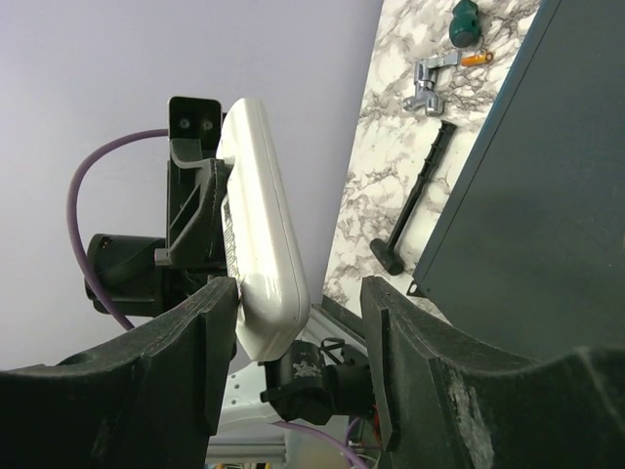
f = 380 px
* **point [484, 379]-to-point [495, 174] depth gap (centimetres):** 28.7
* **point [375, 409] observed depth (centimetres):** 49.7
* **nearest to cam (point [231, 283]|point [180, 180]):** point [231, 283]
